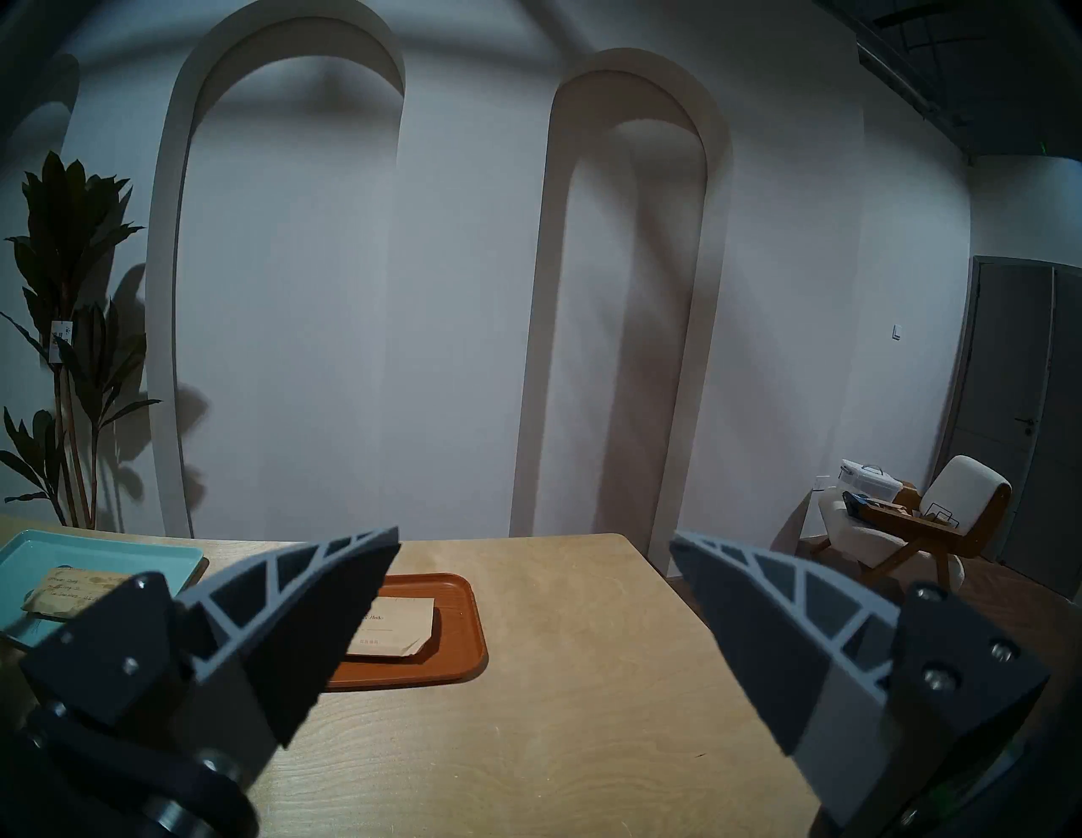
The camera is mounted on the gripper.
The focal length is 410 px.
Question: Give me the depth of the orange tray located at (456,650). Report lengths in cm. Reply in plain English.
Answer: Roughly 42.1 centimeters.

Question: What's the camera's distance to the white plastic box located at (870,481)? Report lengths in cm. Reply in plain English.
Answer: Close to 179.2 centimeters.

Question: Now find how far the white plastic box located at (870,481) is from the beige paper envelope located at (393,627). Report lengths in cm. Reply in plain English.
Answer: Roughly 224.8 centimeters in a straight line.

